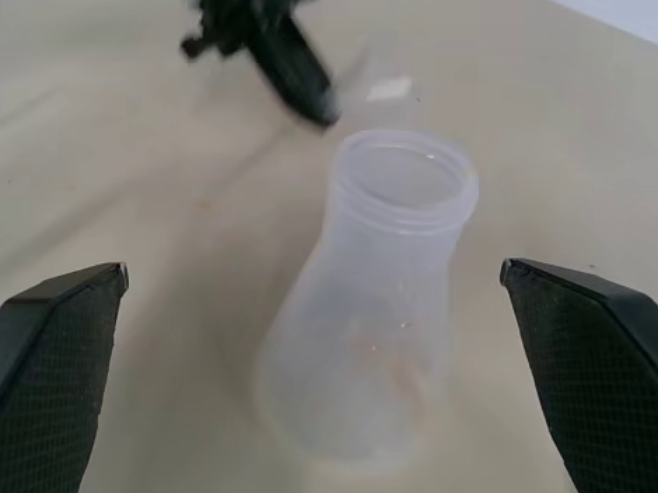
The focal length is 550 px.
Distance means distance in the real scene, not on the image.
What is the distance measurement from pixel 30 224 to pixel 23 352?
0.992ft

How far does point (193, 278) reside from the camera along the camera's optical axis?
30.1 centimetres

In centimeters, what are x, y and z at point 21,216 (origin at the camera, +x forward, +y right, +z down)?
(33.0, -19.1, -1.9)

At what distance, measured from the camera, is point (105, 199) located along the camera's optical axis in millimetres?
346

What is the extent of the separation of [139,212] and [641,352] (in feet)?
1.031

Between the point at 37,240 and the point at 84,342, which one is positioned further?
the point at 37,240

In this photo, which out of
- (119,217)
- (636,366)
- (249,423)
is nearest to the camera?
(636,366)

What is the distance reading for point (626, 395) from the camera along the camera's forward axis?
2.74 inches

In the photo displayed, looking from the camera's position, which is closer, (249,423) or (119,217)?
(249,423)

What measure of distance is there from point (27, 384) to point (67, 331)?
0.48 inches

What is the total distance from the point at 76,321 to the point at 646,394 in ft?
0.240

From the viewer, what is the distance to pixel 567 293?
8.3 centimetres

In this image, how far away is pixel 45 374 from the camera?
0.065 m

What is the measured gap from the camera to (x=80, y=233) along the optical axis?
32.2 cm

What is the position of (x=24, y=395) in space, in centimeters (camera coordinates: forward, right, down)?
(6.0, -3.4, 1.7)

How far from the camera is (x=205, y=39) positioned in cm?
30.5

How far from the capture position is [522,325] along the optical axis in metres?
0.100

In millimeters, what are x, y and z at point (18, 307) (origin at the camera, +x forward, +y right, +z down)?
(70, -41, 8)

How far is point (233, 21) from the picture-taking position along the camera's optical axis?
0.284m

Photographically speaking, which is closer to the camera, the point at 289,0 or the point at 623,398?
the point at 623,398

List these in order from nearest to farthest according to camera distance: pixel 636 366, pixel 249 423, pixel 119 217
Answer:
pixel 636 366 → pixel 249 423 → pixel 119 217
